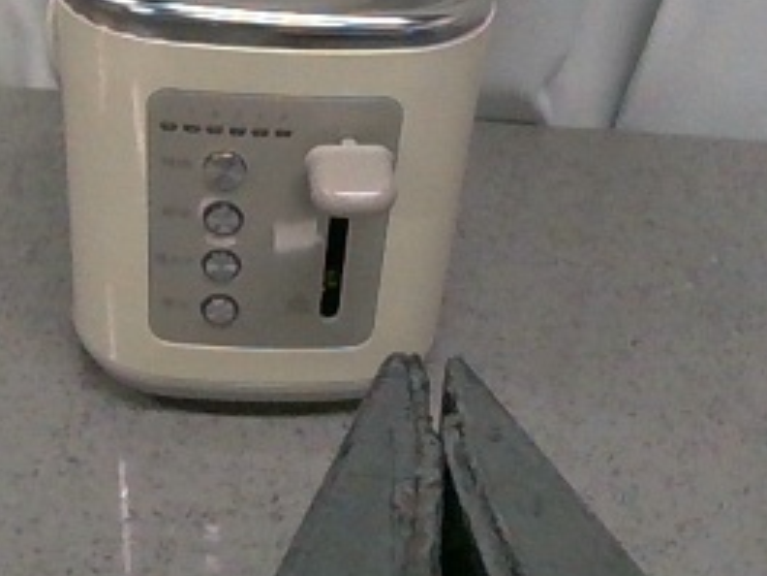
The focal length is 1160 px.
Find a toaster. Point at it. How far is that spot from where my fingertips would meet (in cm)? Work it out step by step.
Where the fingertips would meet: at (418, 393), depth: about 10.2 cm
Toaster: at (274, 4), depth: about 36.9 cm
Ahead = object depth - fingertip depth = 36.9 - 10.2 = 26.7 cm
Right of the fingertips: about -1.9 cm
Down from the fingertips: about -7.5 cm
Straight-line distance = sqrt(ahead^2 + right^2 + down^2) = sqrt(26.7^2 + (-1.9)^2 + (-7.5)^2) = 27.8 cm
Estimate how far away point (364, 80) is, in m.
0.38
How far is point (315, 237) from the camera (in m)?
0.41
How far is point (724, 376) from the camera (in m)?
0.51
